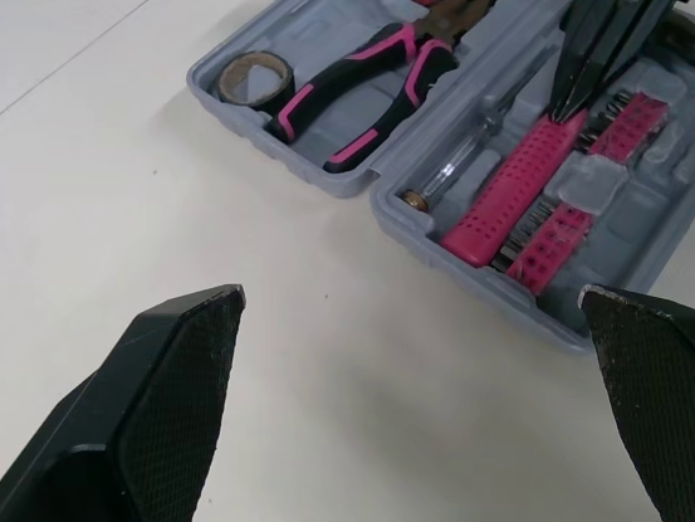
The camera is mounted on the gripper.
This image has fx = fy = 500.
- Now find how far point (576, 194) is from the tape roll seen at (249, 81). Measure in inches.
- approximately 7.1 inches
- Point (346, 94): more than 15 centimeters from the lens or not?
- yes
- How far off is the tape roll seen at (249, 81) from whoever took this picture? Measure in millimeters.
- approximately 274 millimeters
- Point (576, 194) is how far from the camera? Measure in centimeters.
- approximately 21.9 centimeters
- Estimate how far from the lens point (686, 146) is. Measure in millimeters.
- approximately 230 millimeters
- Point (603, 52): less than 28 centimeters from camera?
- yes
